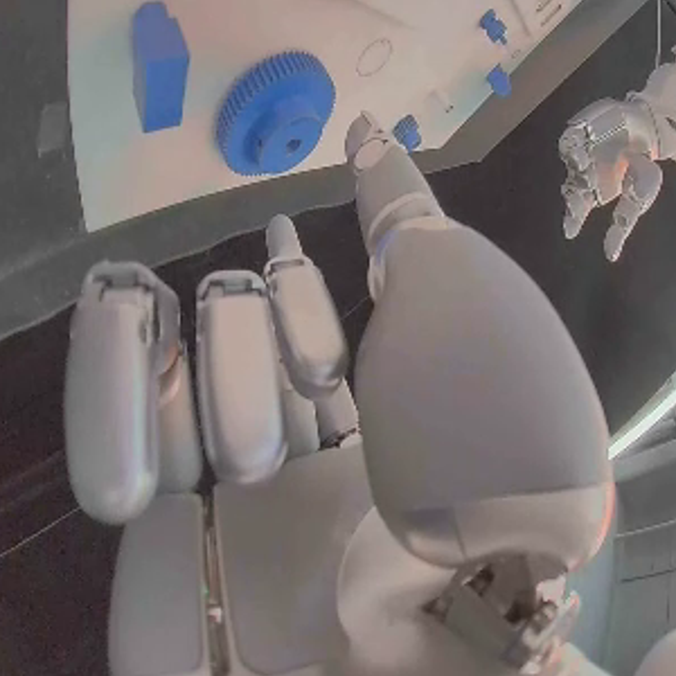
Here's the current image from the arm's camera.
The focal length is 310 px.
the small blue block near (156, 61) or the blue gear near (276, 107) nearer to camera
I'd say the small blue block.
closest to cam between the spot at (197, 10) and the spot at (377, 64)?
That would be the spot at (197, 10).
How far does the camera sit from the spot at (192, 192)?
Estimated at 6.1 in.
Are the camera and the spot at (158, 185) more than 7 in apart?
No.
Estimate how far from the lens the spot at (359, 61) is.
I'd say 5.3 in.
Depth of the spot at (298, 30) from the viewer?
Around 3.8 in.
